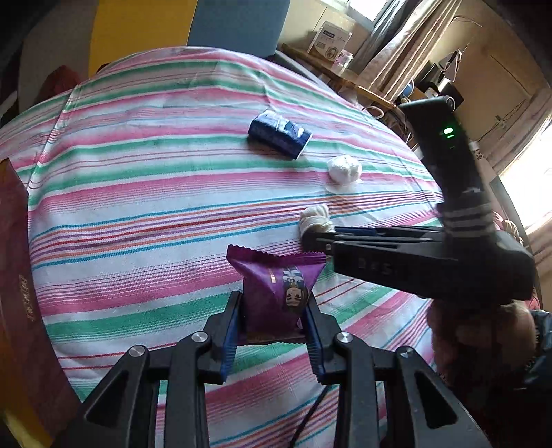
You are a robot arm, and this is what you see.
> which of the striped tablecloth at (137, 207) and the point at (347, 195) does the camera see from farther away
the point at (347, 195)
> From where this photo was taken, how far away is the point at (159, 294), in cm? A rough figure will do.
around 13 centimeters
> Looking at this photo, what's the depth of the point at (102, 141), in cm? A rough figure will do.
around 16 centimeters
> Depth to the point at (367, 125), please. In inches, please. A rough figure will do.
around 18 inches
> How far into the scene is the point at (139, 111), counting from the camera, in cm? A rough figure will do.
around 20 centimeters
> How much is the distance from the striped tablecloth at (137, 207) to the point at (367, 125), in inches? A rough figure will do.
around 22 inches
